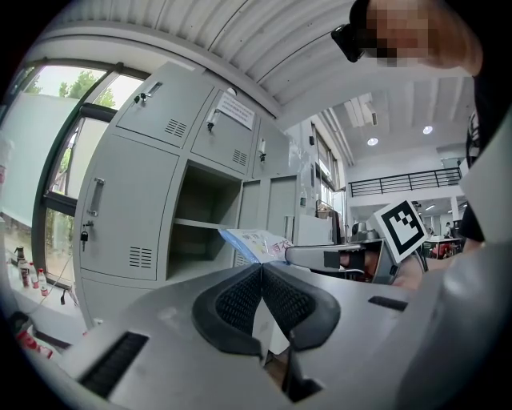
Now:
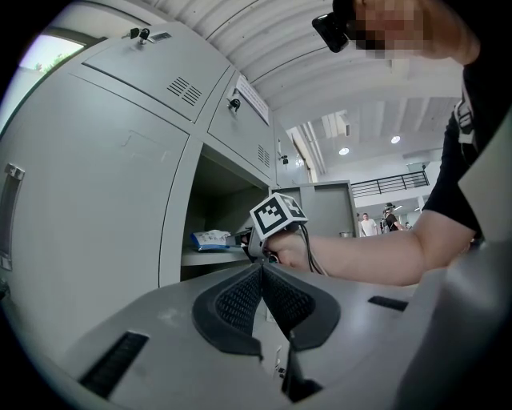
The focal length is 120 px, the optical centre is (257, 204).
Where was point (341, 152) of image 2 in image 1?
[369, 143]
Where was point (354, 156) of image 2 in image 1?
[383, 147]
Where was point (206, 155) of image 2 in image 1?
[194, 165]
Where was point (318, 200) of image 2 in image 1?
[272, 190]
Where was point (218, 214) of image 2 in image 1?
[218, 200]
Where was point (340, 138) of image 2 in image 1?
[367, 128]
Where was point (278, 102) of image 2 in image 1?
[287, 96]
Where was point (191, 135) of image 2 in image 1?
[180, 156]
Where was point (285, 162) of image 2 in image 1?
[262, 159]
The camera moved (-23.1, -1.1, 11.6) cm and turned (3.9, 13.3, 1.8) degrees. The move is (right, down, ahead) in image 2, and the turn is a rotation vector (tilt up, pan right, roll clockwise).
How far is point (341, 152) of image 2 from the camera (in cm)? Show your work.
Match in image 1: (369, 143)
Lens distortion: too large to triangulate
Depth ≈ 470.4 cm
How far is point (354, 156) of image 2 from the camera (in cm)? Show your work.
Match in image 1: (383, 147)
Lens distortion: too large to triangulate
Depth ≈ 467.0 cm
